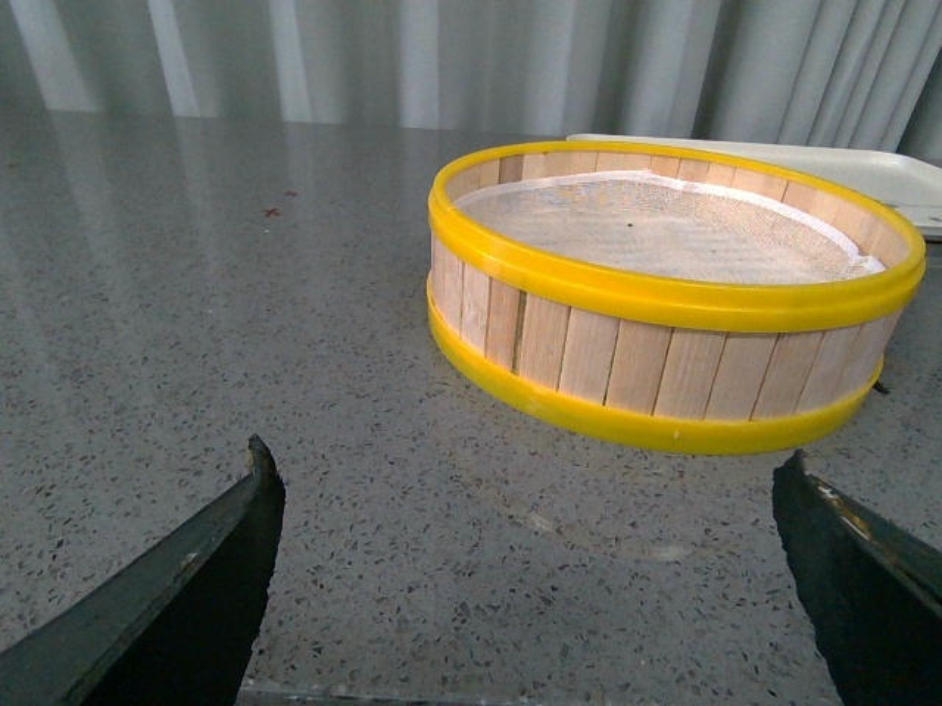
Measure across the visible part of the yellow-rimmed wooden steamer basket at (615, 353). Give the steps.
True size ≈ 18.3 cm
Edges: (432, 262), (891, 332)
Size in pixels = √((891 − 432)² + (332 − 262)²) = 464 px
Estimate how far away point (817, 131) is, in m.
0.707
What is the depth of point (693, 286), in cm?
18.5
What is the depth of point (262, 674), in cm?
14.2
